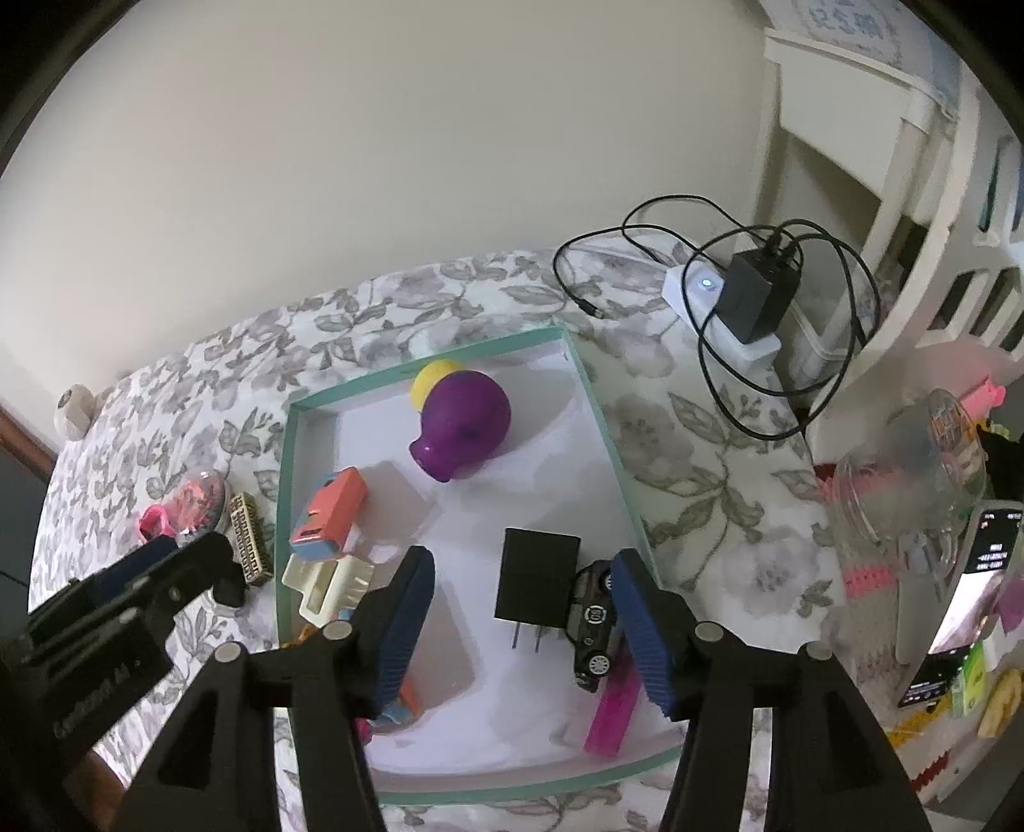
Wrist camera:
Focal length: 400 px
Of the black toy car near (592, 614) and the purple toy near (467, 411), which sits deeper in the scene?
purple toy
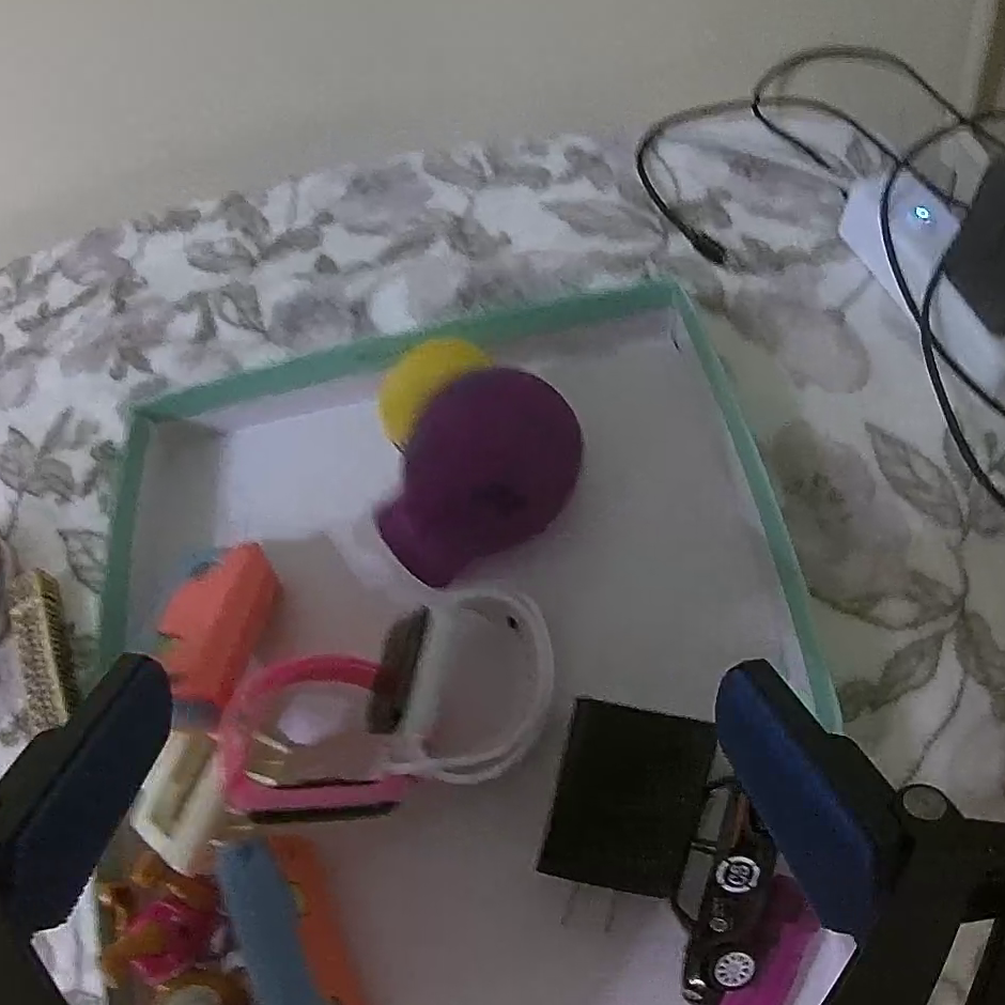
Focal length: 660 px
Of the white power strip near (922, 227) and the purple vase near (494, 449), which sits deeper in the scene?
white power strip
